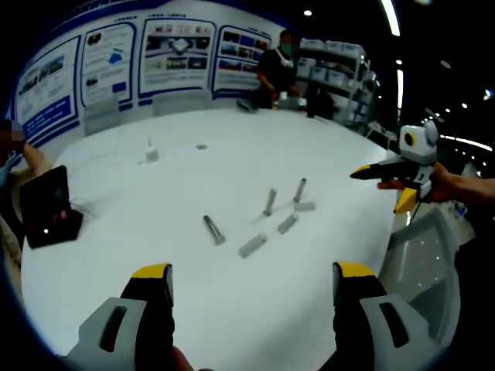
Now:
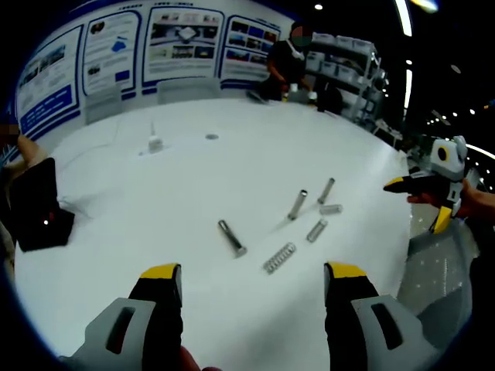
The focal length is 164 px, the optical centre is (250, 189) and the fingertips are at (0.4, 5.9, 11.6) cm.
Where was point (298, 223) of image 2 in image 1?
[272, 218]
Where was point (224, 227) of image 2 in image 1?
[208, 221]
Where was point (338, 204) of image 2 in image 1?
[312, 201]
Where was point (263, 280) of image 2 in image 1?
[237, 263]
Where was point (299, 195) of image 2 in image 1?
[270, 193]
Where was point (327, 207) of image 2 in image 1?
[302, 204]
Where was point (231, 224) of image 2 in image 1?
[213, 218]
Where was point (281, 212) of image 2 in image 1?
[258, 208]
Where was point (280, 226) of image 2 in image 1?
[256, 220]
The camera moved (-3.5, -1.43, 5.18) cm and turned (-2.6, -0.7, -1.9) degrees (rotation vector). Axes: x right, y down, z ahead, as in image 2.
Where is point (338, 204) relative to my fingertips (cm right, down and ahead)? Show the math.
In image 1: (312, 201)
Lens distortion: too large to triangulate
Depth ≈ 29.4 cm
Right of the camera ≈ 17.6 cm
Down from the camera ≈ 3.0 cm
From the fingertips = (right, down, depth) - fingertips = (17.6, 3.0, 29.4) - (0.4, 5.9, 11.6) = (17.2, -2.9, 17.8) cm
Between the fingers? no
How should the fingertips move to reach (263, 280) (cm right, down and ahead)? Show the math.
In image 1: (237, 263)
Lens distortion: too large to triangulate
Depth ≈ 18.1 cm
Right of the camera ≈ 1.6 cm
Down from the camera ≈ 11.3 cm
From the fingertips = (right, down, depth) - fingertips = (1.6, 11.3, 18.1) - (0.4, 5.9, 11.6) = (1.2, 5.4, 6.5) cm
Between the fingers? no
